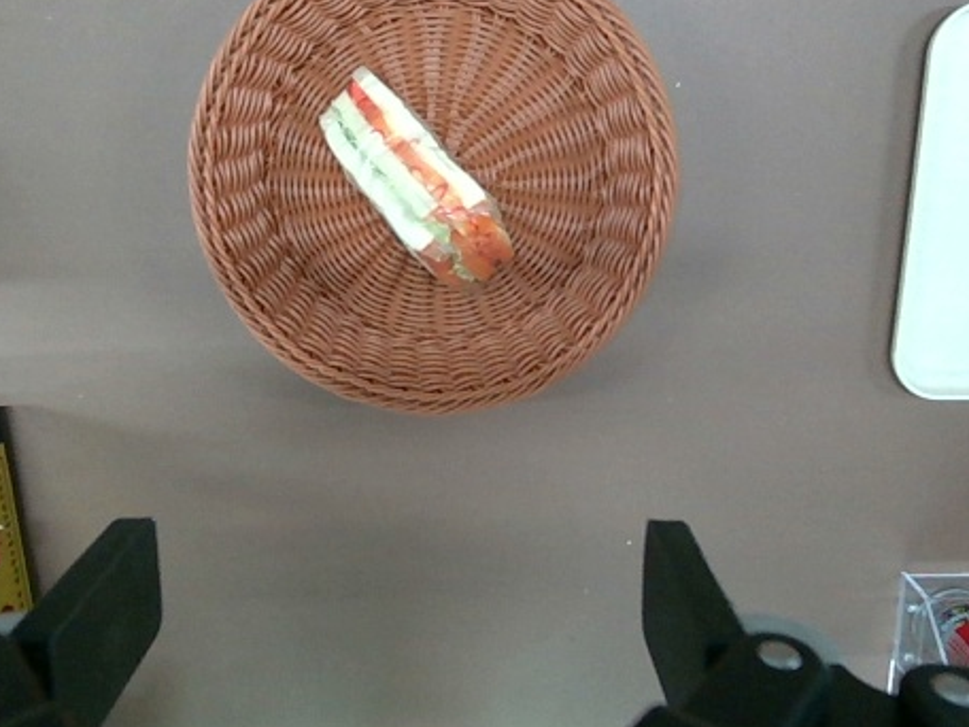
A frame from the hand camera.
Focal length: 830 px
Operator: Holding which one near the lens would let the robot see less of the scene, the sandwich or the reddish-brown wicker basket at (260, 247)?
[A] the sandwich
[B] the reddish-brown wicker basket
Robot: B
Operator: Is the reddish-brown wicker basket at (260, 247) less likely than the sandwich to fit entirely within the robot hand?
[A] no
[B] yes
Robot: B
